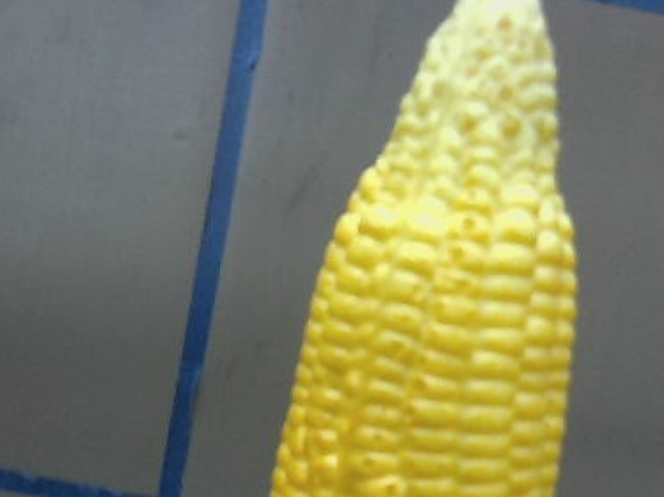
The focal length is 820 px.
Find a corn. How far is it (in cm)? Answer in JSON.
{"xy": [418, 467], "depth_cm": 11.8}
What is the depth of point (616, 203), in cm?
34.4
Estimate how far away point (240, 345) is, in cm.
35.9
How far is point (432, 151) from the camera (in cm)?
11.6
